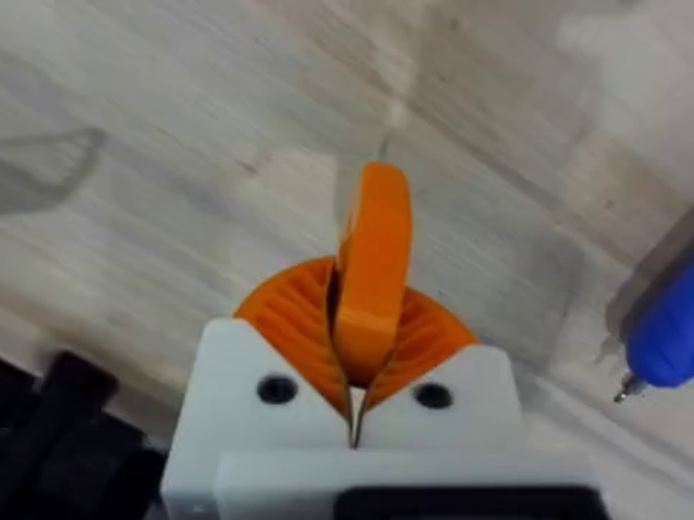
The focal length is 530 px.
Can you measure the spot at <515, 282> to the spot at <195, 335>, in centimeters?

roughly 20.7 centimeters

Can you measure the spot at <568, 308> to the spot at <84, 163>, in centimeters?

roughly 29.7 centimeters

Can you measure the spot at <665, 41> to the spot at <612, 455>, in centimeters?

roughly 26.6 centimeters

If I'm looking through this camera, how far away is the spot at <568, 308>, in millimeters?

roughly 318 millimeters

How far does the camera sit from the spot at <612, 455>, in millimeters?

roughly 365 millimeters

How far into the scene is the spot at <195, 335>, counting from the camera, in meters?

roughly 0.353 meters

